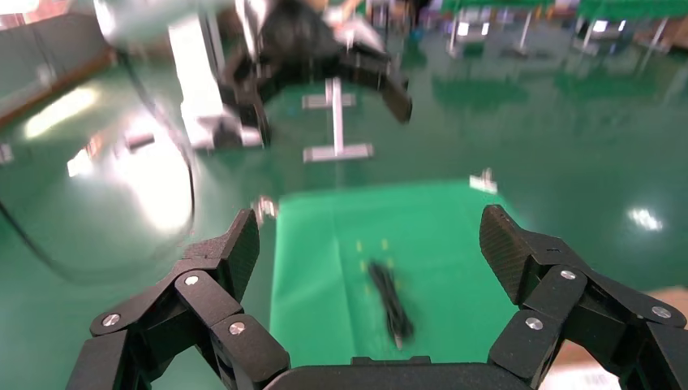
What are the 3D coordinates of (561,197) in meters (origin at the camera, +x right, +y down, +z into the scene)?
(0.923, -0.008, 1.506)

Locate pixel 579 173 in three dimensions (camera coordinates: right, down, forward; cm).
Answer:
(109.6, -12.0, 164.9)

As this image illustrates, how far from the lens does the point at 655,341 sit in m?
0.078

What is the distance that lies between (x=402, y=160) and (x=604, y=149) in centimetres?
107.4

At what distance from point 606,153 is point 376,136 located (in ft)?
3.862

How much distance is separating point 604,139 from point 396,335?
1.980 m

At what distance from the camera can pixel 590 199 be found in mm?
1496

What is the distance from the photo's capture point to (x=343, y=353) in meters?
0.538

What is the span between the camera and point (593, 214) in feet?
4.662

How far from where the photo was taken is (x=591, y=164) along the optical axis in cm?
171.0

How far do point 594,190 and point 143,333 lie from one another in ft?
6.079

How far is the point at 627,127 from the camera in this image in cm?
202.8

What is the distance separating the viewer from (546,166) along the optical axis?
5.534ft

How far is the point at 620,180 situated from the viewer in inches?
63.27
